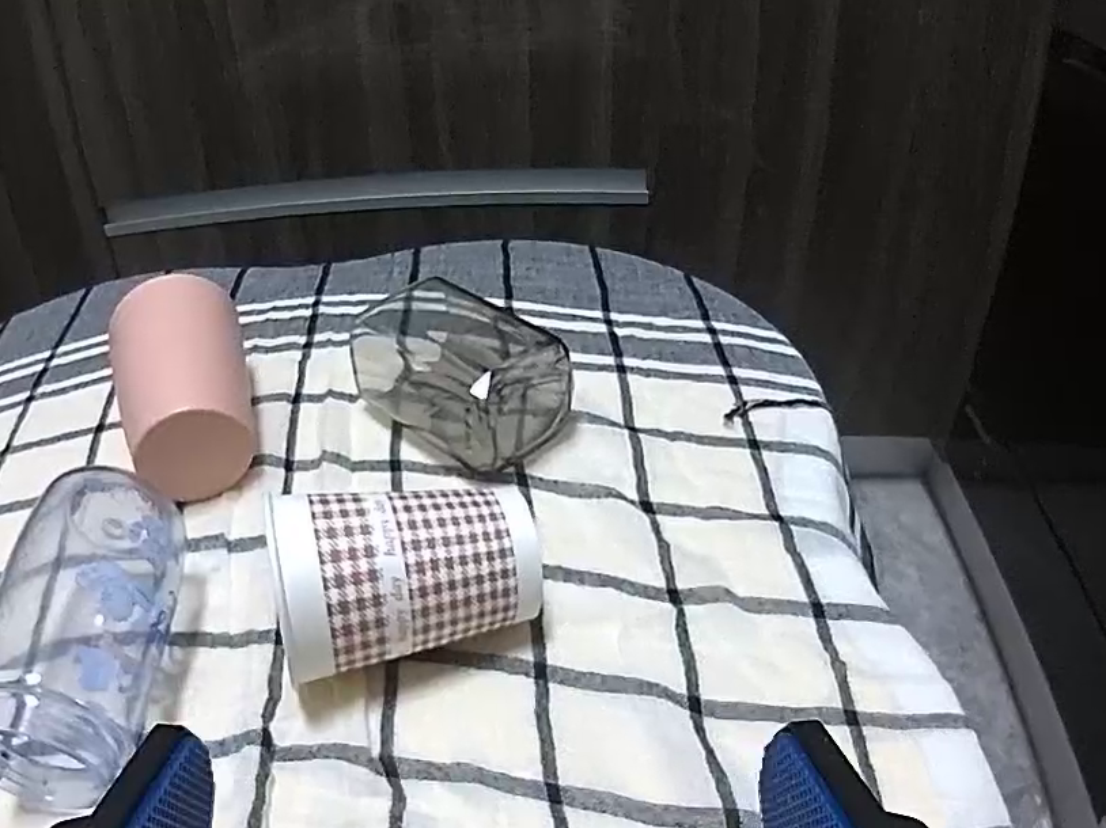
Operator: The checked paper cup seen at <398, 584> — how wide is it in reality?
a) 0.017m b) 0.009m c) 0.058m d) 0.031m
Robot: c
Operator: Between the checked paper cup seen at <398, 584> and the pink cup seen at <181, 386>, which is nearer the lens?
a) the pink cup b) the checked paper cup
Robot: b
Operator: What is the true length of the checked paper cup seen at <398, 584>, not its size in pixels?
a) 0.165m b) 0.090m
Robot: b
